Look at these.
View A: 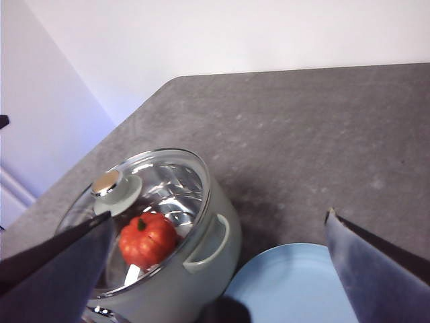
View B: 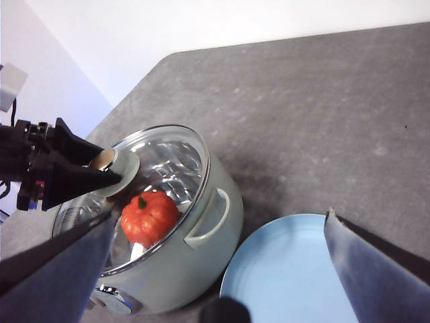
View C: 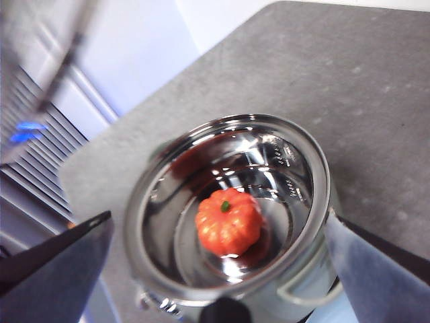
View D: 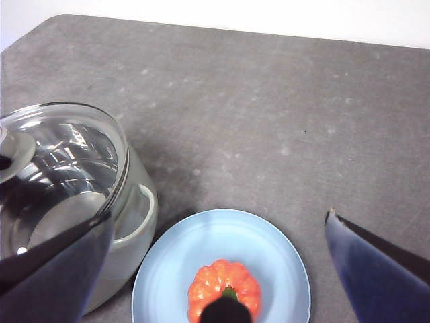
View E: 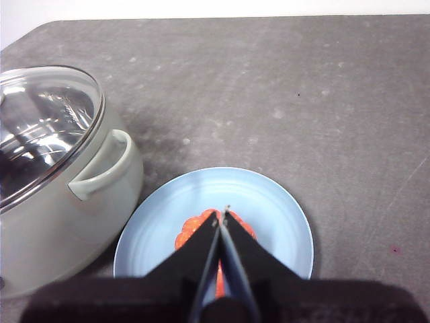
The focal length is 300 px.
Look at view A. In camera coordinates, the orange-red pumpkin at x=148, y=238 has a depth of 41.1 cm.
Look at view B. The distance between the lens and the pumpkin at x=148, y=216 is 40.9 cm.
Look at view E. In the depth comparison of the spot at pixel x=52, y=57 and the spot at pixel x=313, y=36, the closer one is the spot at pixel x=313, y=36.
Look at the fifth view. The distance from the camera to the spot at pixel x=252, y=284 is 7.2 cm.
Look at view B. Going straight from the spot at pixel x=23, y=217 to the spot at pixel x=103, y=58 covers 81.6 cm.
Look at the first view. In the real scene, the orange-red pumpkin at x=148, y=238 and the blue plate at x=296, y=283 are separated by 20.2 cm, point to point.
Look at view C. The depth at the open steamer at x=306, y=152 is 33.5 cm.
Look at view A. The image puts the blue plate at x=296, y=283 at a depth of 39.2 cm.
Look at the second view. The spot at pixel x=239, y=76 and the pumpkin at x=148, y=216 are 47.5 cm apart.
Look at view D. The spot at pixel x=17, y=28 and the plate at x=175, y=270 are 104.9 cm apart.
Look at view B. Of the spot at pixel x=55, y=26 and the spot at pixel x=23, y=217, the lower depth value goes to the spot at pixel x=23, y=217.
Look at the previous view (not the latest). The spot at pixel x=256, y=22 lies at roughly 70.6 cm from the camera.
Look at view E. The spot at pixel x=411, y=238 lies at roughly 30.2 cm from the camera.
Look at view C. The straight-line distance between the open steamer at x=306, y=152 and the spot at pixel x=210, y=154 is 14.0 cm.
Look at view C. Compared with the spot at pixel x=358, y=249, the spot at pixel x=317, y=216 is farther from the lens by 16.8 cm.
